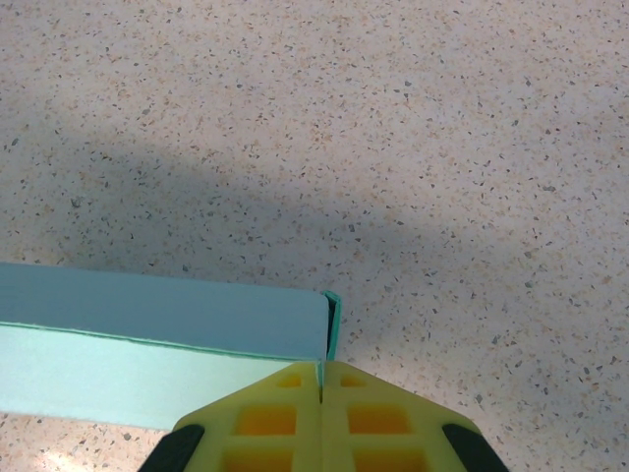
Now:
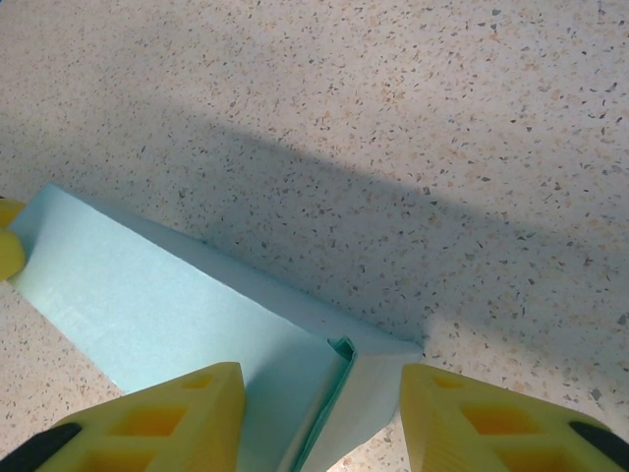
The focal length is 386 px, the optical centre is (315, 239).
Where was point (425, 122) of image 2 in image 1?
[350, 166]
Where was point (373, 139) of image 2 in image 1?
[303, 174]
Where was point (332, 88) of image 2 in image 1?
[262, 117]
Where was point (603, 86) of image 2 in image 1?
[482, 161]
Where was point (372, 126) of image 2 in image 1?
[302, 161]
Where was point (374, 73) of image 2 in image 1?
[304, 112]
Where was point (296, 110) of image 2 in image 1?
[222, 132]
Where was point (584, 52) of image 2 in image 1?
[469, 132]
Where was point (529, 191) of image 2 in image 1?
[433, 236]
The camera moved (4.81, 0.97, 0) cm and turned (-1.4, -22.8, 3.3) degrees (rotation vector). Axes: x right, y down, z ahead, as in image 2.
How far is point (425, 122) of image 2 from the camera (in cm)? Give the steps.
In image 1: (350, 166)
Lens distortion: small
Corrected for the turn = (350, 166) rotated by (1.4, 22.8, -3.3) degrees = (515, 139)
Shift in x = 515 - 425 = 90 px
Pixels from centre = 515 - 315 = 200 px
Depth = (focal length * move right - pixels from centre * move ahead) / shift = (386 * 4.81 - 200 * 0) / 90 = (1856.66 - 0) / 90 = 1856.66 / 90 = 20.6 cm
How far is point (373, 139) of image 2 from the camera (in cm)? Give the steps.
In image 1: (303, 174)
Lens distortion: small
Corrected for the turn = (303, 174) rotated by (1.4, 22.8, -3.3) degrees = (459, 155)
Shift in x = 459 - 373 = 86 px
Pixels from centre = 459 - 315 = 144 px
Depth = (focal length * move right - pixels from centre * move ahead) / shift = (386 * 4.81 - 144 * 0) / 86 = (1856.66 - 0) / 86 = 1856.66 / 86 = 21.6 cm
